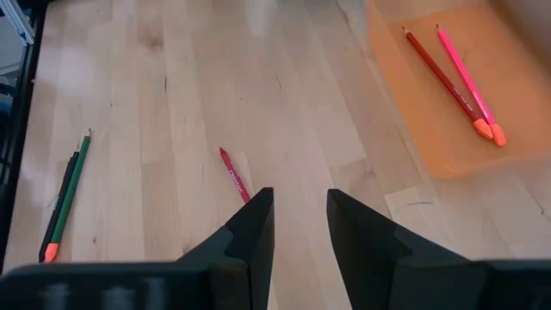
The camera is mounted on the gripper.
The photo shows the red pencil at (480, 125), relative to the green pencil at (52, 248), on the right.
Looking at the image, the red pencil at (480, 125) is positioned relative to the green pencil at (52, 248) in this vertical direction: up.
